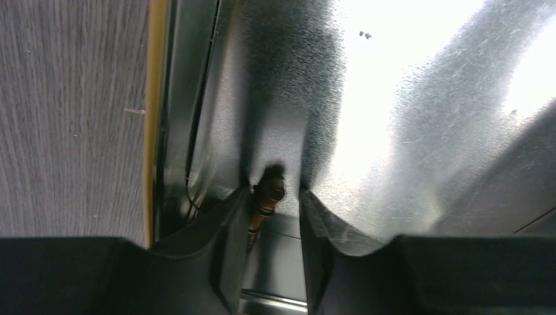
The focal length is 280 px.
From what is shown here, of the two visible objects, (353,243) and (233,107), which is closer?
(353,243)

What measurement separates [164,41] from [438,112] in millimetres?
113

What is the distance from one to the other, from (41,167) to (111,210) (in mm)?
45

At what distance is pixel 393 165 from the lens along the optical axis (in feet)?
0.453

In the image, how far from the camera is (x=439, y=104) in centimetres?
11.5

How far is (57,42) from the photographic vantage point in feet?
0.364

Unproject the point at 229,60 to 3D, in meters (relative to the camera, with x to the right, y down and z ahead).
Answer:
(-0.019, -0.038, 0.109)

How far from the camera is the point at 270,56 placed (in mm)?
107

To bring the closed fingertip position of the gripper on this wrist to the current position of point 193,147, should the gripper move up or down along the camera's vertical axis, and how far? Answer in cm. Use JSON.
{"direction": "up", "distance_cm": 2.3}

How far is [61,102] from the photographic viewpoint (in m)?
0.129

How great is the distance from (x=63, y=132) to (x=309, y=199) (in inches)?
5.00

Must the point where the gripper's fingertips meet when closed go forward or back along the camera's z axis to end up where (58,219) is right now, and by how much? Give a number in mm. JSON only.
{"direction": "forward", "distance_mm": 44}

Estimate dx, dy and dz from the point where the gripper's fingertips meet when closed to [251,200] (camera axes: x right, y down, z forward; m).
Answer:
(-0.011, 0.004, 0.000)

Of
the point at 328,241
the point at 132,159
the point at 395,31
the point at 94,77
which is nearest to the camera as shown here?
the point at 328,241

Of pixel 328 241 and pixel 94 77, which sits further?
pixel 94 77

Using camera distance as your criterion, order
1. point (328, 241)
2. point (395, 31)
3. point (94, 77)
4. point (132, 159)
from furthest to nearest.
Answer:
point (132, 159) → point (94, 77) → point (395, 31) → point (328, 241)

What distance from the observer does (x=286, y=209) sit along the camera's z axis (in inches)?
6.41

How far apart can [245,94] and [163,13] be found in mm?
41

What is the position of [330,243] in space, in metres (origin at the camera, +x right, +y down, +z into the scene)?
(0.014, 0.022, 0.074)

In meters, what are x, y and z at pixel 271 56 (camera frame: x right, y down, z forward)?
(-0.003, -0.038, 0.106)

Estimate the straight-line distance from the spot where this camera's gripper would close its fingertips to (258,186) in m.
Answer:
0.008

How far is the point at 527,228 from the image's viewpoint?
0.160 m

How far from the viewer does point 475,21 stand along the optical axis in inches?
3.70

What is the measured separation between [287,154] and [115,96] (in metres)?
0.082

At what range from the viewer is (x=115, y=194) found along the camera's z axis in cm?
17.1

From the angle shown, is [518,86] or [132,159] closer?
[518,86]

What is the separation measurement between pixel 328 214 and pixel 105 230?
0.171 metres
